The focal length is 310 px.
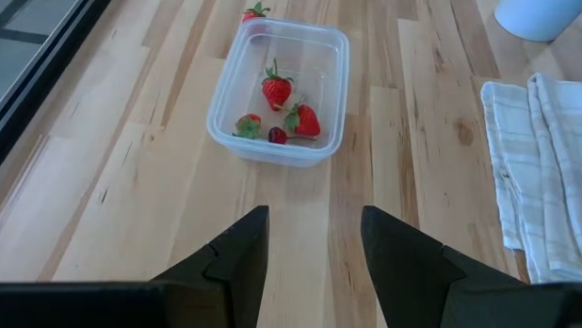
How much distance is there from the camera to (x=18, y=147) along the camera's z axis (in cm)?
29.5

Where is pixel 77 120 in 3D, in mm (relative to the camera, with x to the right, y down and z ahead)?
(-221, -45, 315)

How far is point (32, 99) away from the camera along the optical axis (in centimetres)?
31.7

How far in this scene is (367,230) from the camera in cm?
9.8

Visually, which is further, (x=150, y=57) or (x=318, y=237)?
(x=150, y=57)

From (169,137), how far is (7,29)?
5.739ft

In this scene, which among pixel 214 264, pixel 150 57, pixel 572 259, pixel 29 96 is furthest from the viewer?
pixel 150 57

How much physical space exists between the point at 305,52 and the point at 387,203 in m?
0.215

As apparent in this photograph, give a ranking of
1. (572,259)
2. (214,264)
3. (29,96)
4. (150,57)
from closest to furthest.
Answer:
1. (214,264)
2. (572,259)
3. (29,96)
4. (150,57)

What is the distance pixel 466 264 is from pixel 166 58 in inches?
15.08

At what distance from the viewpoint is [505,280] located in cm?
5.9

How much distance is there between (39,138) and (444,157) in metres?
0.416

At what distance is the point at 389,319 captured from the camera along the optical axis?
0.083 metres

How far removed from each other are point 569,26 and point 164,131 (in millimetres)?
591

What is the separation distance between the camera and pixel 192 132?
12.53 inches

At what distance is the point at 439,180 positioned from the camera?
1.019 ft

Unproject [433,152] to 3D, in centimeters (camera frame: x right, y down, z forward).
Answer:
(15.4, -1.3, 32.7)

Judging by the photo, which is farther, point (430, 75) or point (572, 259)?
point (430, 75)

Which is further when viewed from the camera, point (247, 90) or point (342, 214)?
point (247, 90)

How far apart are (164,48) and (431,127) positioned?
1.084 ft

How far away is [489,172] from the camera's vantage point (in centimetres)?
32.0

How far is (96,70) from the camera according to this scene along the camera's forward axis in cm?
35.0

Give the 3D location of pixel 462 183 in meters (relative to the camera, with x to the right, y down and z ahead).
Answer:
(0.177, 0.020, 0.311)
